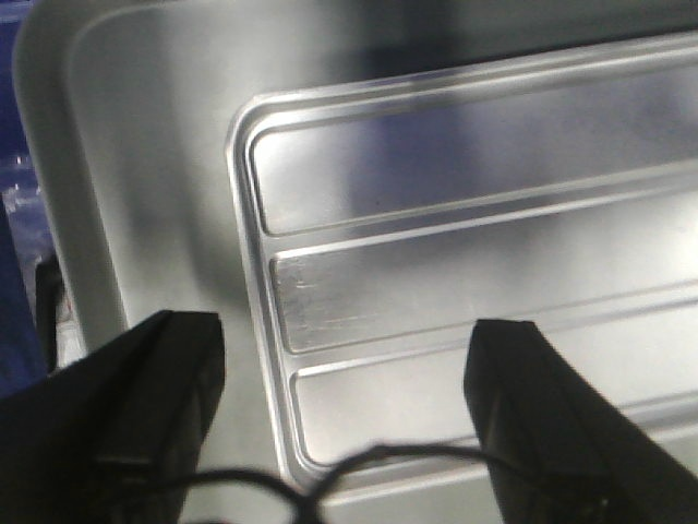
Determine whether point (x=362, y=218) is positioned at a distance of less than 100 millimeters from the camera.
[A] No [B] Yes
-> [A] No
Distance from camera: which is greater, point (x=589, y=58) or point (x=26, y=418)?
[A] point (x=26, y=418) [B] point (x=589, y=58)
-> [B] point (x=589, y=58)
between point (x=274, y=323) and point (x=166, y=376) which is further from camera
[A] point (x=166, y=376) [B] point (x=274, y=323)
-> [B] point (x=274, y=323)
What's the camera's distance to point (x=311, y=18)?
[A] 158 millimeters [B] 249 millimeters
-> [A] 158 millimeters
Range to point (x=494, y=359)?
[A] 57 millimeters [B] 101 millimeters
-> [B] 101 millimeters
